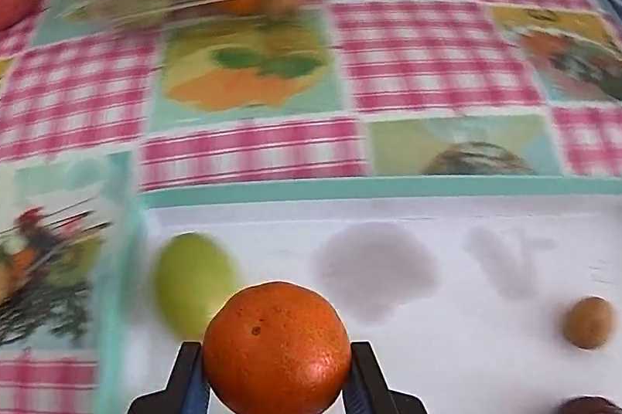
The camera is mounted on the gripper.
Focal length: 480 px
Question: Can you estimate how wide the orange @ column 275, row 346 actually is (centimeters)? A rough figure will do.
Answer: 3 cm

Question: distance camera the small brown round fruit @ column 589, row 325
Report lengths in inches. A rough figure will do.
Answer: 7 in

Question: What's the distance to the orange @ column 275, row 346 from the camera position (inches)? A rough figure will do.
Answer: 4 in

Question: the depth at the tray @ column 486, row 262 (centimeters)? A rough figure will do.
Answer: 21 cm

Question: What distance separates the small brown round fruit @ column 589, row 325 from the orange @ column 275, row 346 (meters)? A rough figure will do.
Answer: 0.16 m

